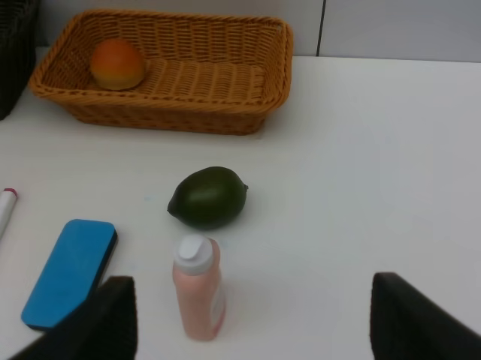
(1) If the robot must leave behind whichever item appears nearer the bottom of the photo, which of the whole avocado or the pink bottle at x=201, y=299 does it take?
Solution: the whole avocado
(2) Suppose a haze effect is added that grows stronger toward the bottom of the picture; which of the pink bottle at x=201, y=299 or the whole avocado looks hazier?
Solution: the pink bottle
